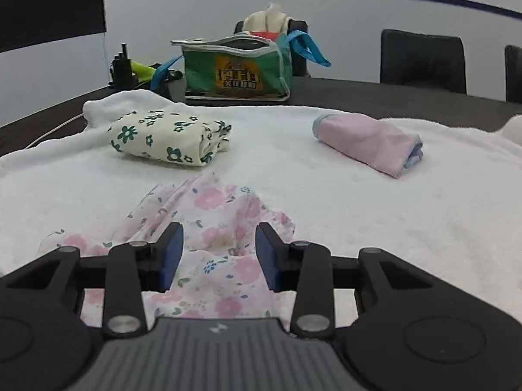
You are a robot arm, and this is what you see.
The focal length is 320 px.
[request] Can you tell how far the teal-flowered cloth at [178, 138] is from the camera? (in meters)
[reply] 0.432 m
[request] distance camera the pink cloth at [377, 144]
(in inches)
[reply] 16.6 in
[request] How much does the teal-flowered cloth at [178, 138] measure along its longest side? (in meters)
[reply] 0.180 m
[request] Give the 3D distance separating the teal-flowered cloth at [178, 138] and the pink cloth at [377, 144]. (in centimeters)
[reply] 27.9 cm
